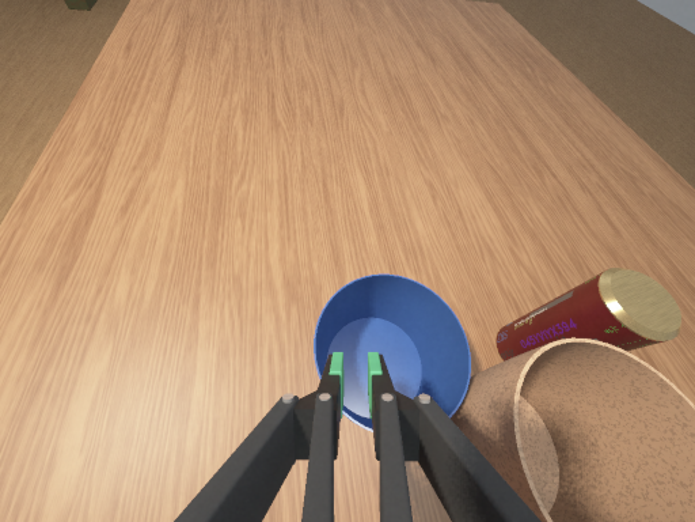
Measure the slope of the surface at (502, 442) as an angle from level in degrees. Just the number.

90

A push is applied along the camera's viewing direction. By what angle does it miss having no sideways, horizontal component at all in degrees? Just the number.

32

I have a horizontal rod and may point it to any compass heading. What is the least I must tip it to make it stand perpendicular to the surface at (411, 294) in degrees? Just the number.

7

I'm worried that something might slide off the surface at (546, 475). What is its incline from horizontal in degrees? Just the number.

0

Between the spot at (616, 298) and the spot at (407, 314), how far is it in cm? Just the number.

15.1

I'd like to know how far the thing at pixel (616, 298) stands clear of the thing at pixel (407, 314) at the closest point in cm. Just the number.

7.2

